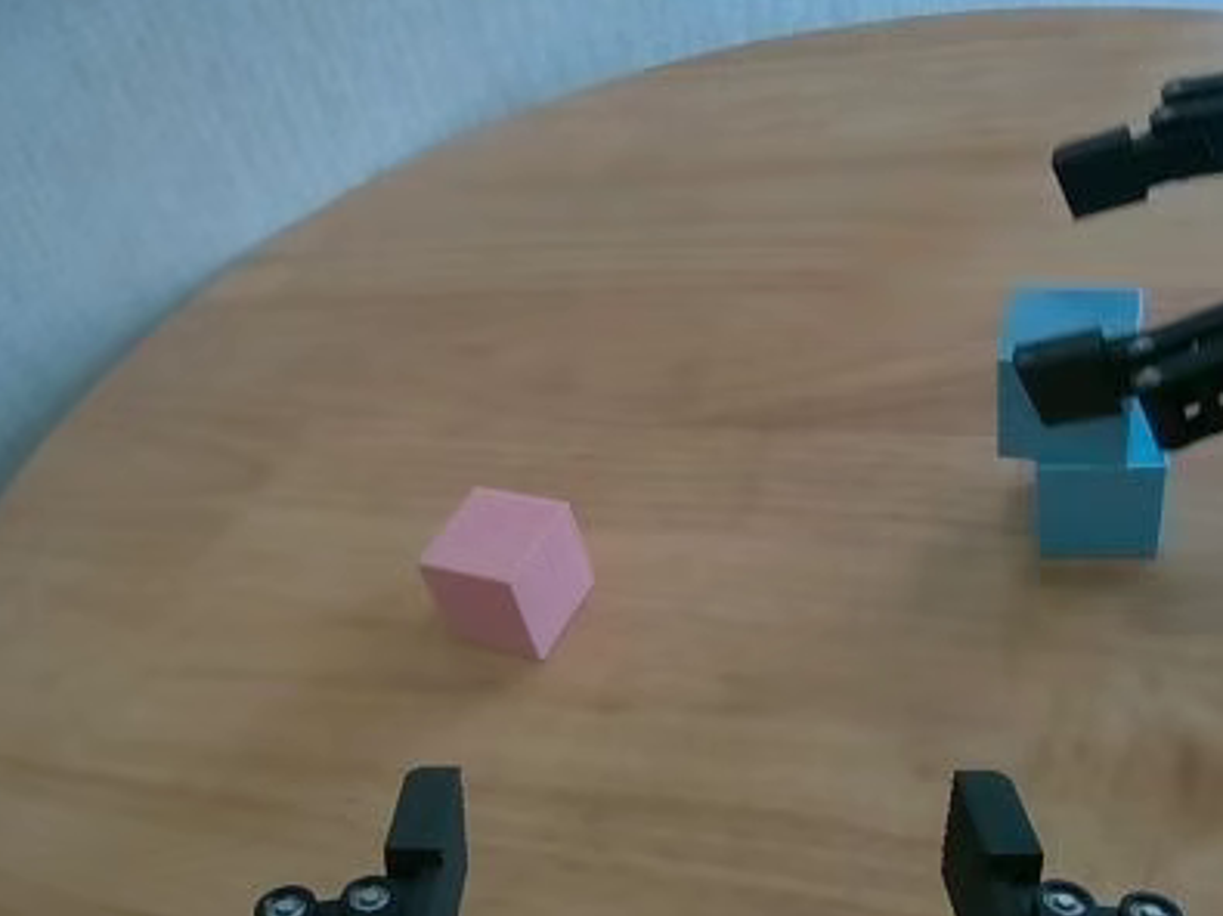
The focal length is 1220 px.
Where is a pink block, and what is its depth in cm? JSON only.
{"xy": [509, 577], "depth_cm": 30.1}
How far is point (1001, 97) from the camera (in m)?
0.497
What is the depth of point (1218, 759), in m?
0.257
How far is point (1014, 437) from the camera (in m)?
0.289
